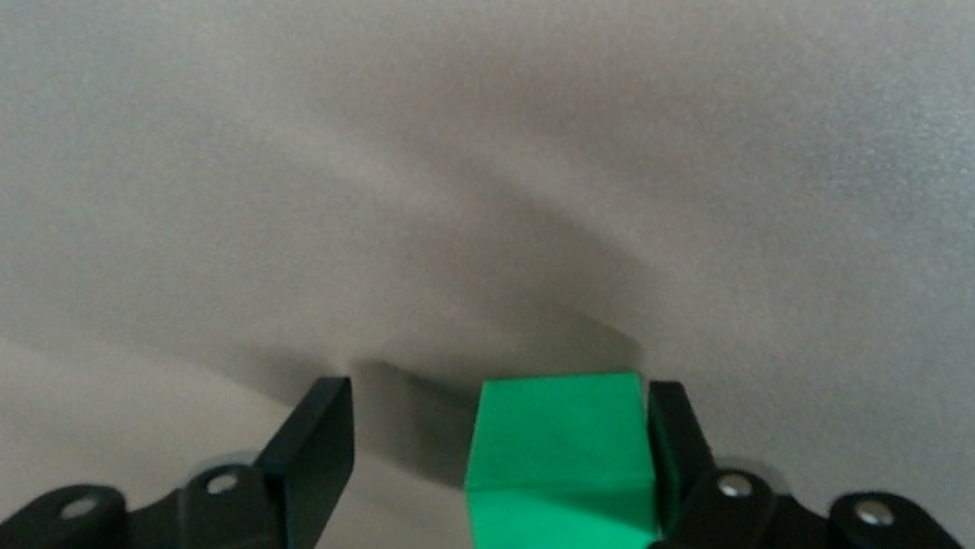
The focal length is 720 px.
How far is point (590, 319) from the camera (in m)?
0.155
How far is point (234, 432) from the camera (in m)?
0.168
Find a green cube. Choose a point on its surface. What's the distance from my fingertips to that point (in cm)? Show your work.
Where the fingertips would meet: pixel (498, 441), depth: about 16.4 cm
Green cube: pixel (561, 481), depth: about 12.2 cm
Ahead = object depth - fingertip depth = 12.2 - 16.4 = -4.2 cm
Right of the fingertips: about 1.3 cm
Down from the fingertips: about -0.9 cm
Total distance = sqrt(ahead^2 + right^2 + down^2) = sqrt((-4.2)^2 + 1.3^2 + (-0.9)^2) = 4.5 cm
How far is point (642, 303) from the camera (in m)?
0.153
